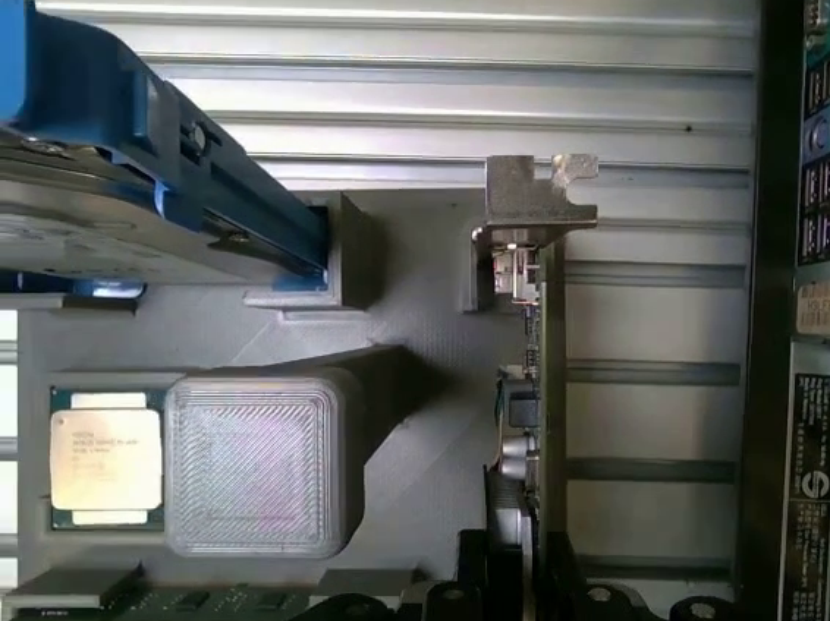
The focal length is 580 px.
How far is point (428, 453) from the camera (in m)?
0.229
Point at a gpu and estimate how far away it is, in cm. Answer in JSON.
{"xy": [546, 394], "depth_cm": 14.1}
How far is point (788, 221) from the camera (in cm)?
21.2
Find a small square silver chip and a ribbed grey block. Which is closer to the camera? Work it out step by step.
Small square silver chip: pixel (103, 469), depth ≈ 21.3 cm
Ribbed grey block: pixel (257, 460), depth ≈ 8.7 cm
Depths: 8.7 < 21.3
Closer: ribbed grey block
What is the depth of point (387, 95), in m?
0.236
